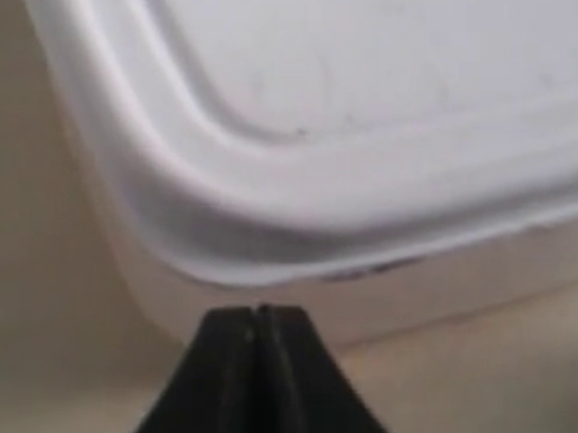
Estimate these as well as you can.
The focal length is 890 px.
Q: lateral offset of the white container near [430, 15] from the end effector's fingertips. 25mm right
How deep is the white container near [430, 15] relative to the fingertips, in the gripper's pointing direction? around 24mm
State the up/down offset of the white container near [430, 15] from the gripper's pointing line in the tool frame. 44mm up
